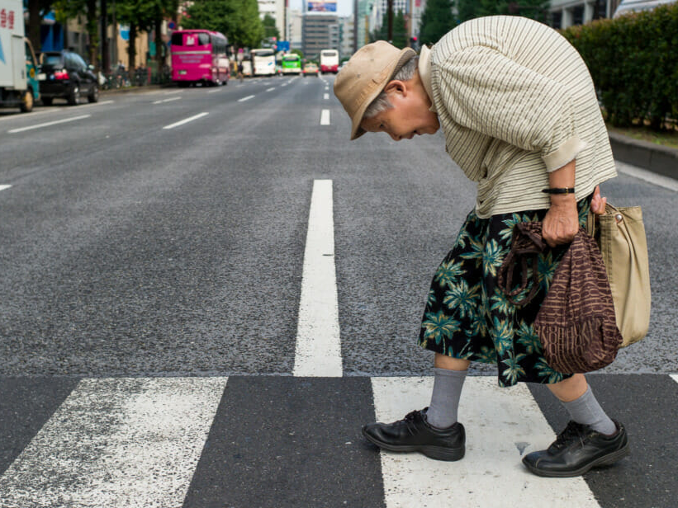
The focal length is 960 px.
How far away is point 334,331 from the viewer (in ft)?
14.3

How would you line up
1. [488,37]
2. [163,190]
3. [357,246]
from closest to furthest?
[488,37]
[357,246]
[163,190]

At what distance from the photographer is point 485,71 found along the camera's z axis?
242 centimetres

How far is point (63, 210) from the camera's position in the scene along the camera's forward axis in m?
7.78

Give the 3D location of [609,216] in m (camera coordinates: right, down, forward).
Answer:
(0.74, -0.10, 2.67)

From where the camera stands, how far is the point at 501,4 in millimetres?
72224

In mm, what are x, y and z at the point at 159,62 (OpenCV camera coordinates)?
(-11296, -12115, 59820)

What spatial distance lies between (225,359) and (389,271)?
6.13ft

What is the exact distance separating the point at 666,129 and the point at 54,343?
11.4 metres

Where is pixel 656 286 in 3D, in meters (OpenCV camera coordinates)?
(1.70, 0.17, 5.26)

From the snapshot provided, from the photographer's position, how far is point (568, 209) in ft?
8.32

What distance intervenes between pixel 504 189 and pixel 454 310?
0.42 meters

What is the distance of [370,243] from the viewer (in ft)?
21.2

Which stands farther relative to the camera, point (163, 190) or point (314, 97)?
point (314, 97)

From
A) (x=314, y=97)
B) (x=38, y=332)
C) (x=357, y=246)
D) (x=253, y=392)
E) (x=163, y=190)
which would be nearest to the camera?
(x=253, y=392)

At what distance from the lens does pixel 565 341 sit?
2.55 m

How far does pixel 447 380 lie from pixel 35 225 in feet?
16.1

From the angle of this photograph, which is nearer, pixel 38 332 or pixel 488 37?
pixel 488 37

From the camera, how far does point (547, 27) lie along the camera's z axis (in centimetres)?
262

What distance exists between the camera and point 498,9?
2861 inches

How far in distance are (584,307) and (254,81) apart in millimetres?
73747

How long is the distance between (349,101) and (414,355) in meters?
1.63

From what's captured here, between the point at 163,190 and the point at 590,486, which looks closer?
the point at 590,486
